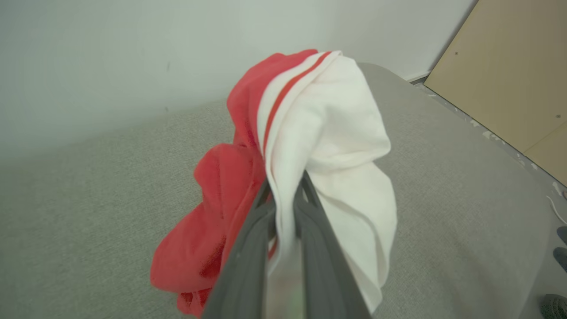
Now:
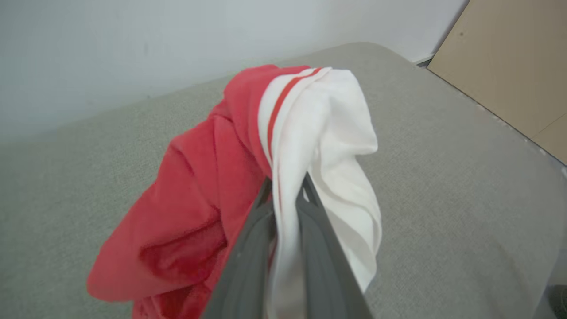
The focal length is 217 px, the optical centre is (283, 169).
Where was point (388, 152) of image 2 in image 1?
[389, 166]
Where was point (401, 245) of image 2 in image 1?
[401, 248]
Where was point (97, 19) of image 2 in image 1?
[128, 40]
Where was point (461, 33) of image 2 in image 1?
[456, 53]
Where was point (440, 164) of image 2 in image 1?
[435, 177]
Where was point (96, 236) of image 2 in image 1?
[139, 236]
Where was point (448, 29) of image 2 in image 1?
[443, 48]
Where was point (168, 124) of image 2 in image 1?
[194, 137]
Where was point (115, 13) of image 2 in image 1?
[144, 35]
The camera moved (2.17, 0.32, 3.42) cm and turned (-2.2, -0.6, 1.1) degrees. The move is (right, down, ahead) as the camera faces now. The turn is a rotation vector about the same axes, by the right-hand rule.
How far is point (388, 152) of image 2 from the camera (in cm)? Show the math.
Same point in image 1: (389, 166)
Lens distortion: small
Corrected for the turn = (389, 166) rotated by (2.2, 0.6, -1.1) degrees = (392, 156)
Parallax in x = 392 - 388 = 4 px, too small to triangulate
Depth by eye ≈ 29.3 cm
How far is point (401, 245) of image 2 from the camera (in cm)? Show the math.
Same point in image 1: (401, 248)
Lens distortion: small
Corrected for the turn = (401, 248) rotated by (2.2, 0.6, -1.1) degrees = (404, 237)
Parallax in y = 237 - 245 = -8 px, too small to triangulate
Depth by eye ≈ 22.2 cm
